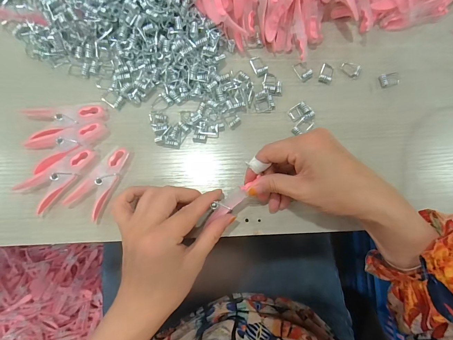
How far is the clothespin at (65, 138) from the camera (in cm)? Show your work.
Edges: (24, 142), (108, 131)
True size ~ 8.5 cm
Size in pixels = sqrt((108 - 24)**2 + (142 - 131)**2) = 85 px
Focal length ~ 280 px
Depth = focal length * true size / size in pixels = 280 * 8.5 / 85 = 28.0 cm
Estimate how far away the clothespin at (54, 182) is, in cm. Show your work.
Edges: (36, 210), (97, 155)
True size ~ 8.3 cm
Size in pixels = sqrt((97 - 36)**2 + (210 - 155)**2) = 82 px
Depth = focal length * true size / size in pixels = 280 * 8.3 / 82 = 28.3 cm
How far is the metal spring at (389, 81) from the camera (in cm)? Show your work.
Edges: (378, 82), (398, 78)
True size ~ 2.4 cm
Size in pixels = sqrt((398 - 378)**2 + (82 - 78)**2) = 20 px
Depth = focal length * true size / size in pixels = 280 * 2.4 / 20 = 33.6 cm
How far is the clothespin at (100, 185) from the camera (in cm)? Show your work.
Edges: (129, 152), (91, 220)
True size ~ 7.9 cm
Size in pixels = sqrt((129 - 91)**2 + (220 - 152)**2) = 78 px
Depth = focal length * true size / size in pixels = 280 * 7.9 / 78 = 28.4 cm
